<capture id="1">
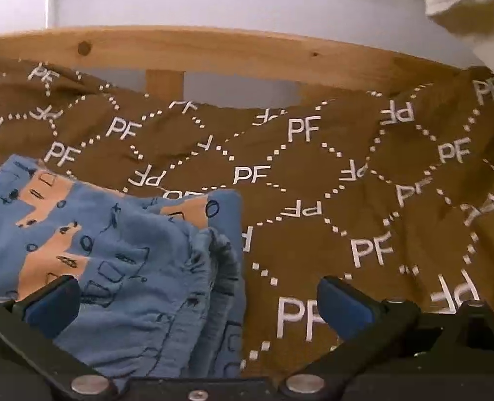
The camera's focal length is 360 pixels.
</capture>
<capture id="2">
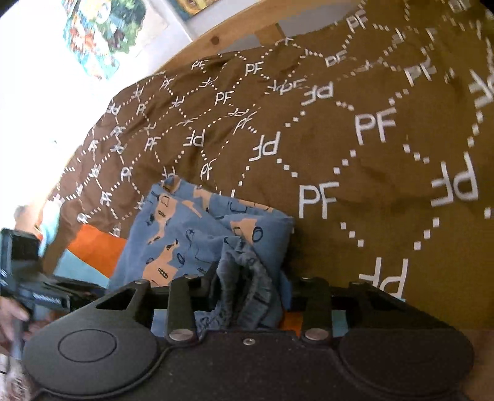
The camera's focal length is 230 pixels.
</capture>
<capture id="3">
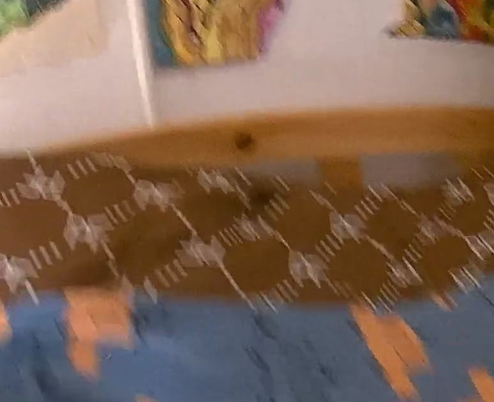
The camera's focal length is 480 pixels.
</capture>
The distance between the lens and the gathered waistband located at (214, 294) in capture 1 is nineteen centimetres.
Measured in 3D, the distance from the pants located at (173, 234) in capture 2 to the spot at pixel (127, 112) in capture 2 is thirty-nine centimetres.
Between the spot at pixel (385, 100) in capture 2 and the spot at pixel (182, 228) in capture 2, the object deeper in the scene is the spot at pixel (182, 228) in capture 2.
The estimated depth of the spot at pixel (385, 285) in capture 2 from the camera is eleven centimetres.
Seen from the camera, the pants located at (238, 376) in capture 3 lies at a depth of twenty-eight centimetres.
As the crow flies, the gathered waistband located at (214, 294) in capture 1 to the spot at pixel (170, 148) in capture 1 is twenty-two centimetres.
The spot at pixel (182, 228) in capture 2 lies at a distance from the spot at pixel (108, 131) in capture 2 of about thirty-nine centimetres.
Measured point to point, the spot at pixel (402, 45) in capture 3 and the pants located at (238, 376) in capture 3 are forty-eight centimetres apart.
